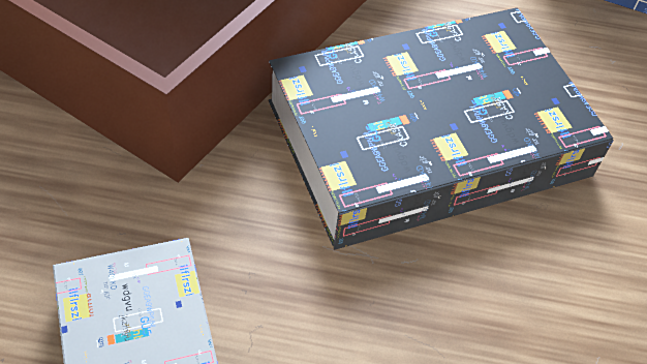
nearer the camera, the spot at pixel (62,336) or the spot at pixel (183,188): the spot at pixel (62,336)
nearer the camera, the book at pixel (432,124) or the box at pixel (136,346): the box
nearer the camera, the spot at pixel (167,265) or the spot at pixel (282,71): the spot at pixel (167,265)
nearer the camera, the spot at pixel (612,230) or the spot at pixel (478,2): the spot at pixel (612,230)
